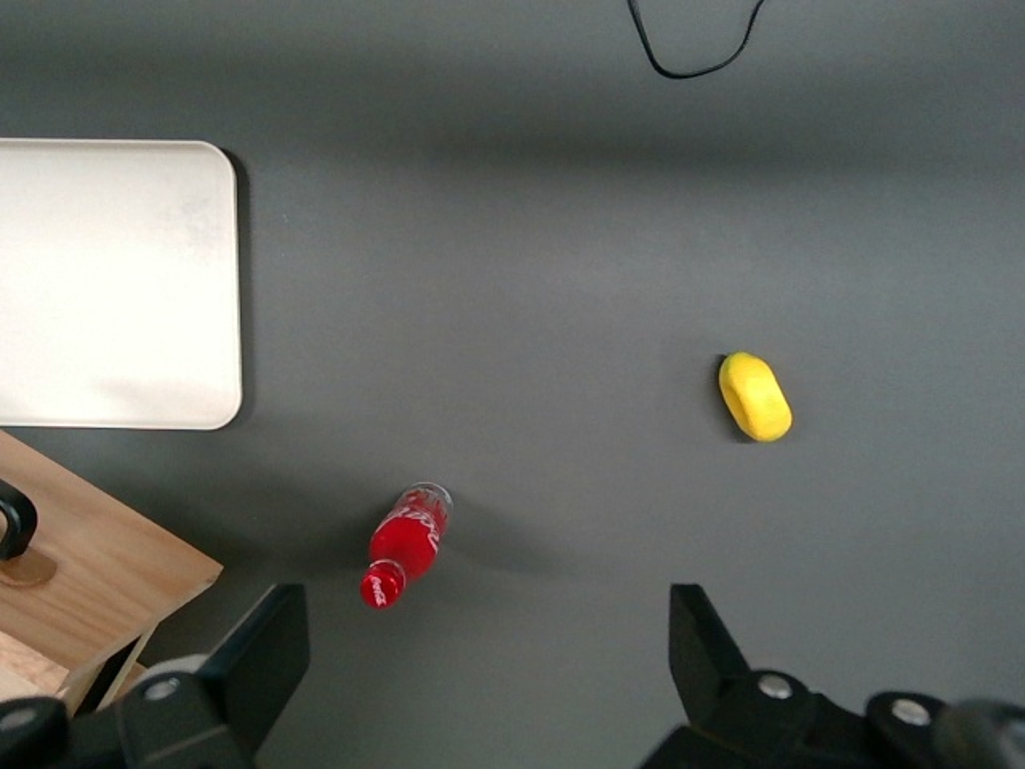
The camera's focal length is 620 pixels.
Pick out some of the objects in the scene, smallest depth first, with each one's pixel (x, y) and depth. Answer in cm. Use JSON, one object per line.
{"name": "wooden box", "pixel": [77, 635], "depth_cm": 31.8}
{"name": "red soda bottle", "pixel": [404, 545], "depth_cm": 47.0}
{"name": "yellow object", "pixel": [751, 393], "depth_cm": 54.1}
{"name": "white tray", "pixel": [119, 269], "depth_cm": 58.5}

